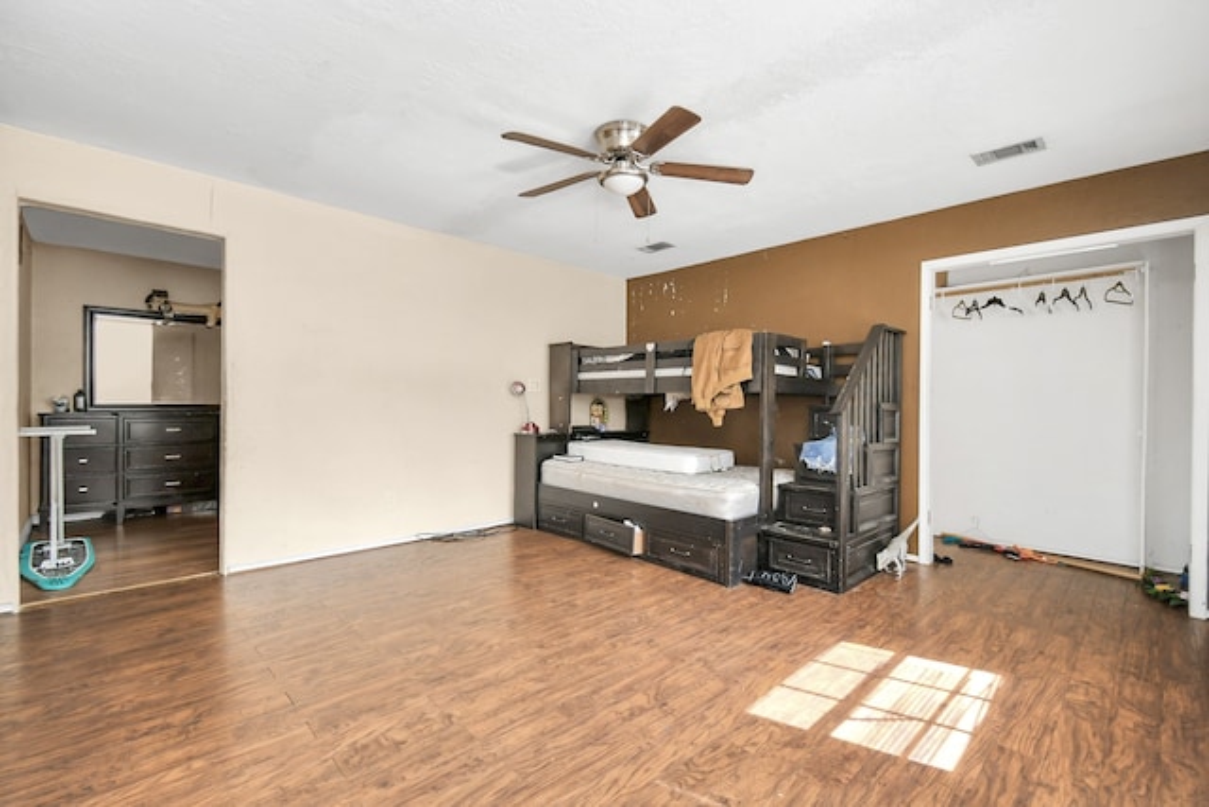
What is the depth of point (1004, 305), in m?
4.586
